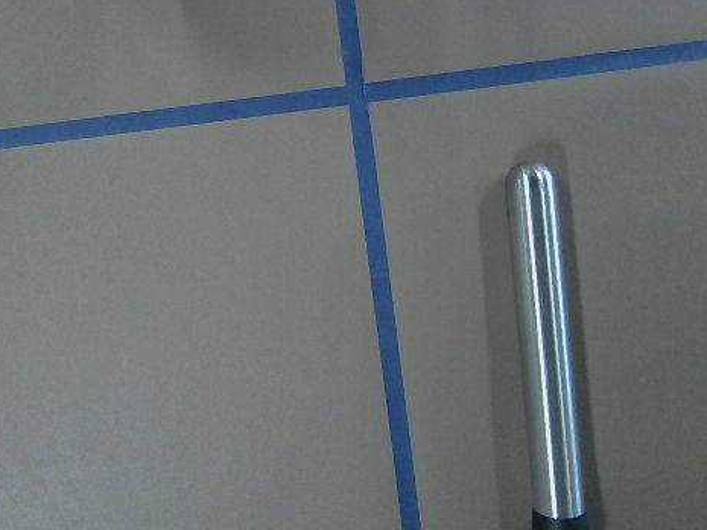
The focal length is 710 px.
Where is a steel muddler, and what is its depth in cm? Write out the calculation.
Pixel: (548, 348)
Endpoints: (522, 349), (574, 344)
Apparent span = √((574 − 522)² + (349 − 344)²) = 52 px
True span ≈ 2.7 cm
Distance = focal length × true span / apparent span = 710 × 2.7 / 52 = 36.9 cm
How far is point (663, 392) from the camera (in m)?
0.36
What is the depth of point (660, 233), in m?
0.36
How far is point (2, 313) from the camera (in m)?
0.36
